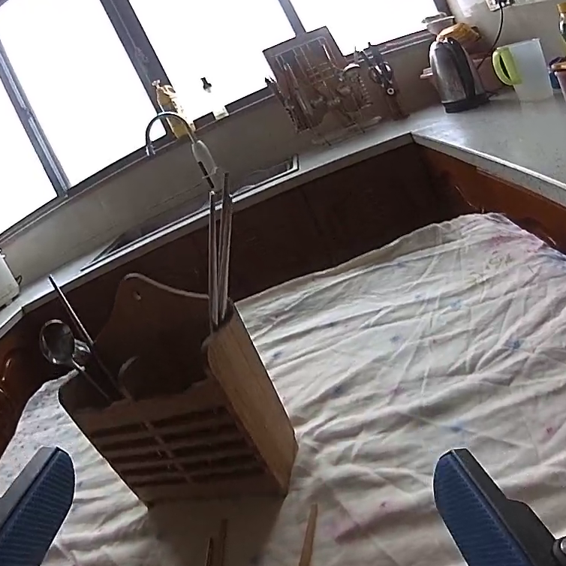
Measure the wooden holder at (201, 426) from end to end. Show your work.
Physical size ~ 19.2 cm
Endpoints: (95, 353), (293, 464)
Size in pixels = sqrt((293 - 95)**2 + (464 - 353)**2) = 227 px
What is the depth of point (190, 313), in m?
0.348
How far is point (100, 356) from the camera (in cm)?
38.7
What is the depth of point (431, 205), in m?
1.240
